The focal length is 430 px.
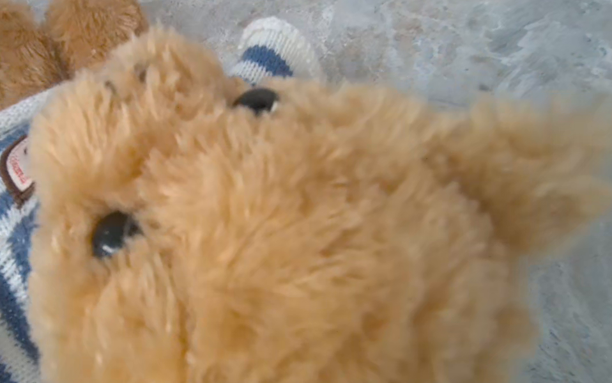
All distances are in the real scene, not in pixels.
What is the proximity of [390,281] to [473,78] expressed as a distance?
0.217 m

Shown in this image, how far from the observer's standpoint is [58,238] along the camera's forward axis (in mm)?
76

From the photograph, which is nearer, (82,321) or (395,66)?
(82,321)

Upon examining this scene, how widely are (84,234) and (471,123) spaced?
3.06 inches

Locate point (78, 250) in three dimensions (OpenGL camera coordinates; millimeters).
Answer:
(-44, -11, -76)

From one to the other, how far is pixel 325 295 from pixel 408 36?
24.1cm

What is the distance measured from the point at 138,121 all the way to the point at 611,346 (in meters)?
0.209

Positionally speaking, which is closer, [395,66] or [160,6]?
[395,66]

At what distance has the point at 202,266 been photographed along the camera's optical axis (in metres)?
0.070

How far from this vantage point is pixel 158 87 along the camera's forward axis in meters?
0.086

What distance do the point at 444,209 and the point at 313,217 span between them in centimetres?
2.3

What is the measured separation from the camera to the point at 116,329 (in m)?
0.070

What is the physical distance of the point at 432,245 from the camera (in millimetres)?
79

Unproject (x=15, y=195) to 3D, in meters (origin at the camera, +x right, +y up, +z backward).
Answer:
(-0.097, -0.001, -0.126)

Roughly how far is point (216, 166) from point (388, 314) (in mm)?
36

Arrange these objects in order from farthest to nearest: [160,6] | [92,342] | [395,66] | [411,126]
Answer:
1. [160,6]
2. [395,66]
3. [411,126]
4. [92,342]

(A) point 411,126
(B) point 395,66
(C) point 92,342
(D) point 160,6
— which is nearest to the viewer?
(C) point 92,342

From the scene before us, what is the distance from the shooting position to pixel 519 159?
95 mm

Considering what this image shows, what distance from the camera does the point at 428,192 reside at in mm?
83

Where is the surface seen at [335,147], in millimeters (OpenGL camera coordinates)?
(4, 7, -81)

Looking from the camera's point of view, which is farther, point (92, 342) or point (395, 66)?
point (395, 66)

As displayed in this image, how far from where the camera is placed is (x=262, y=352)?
0.214 ft

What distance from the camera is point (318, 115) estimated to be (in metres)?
0.088
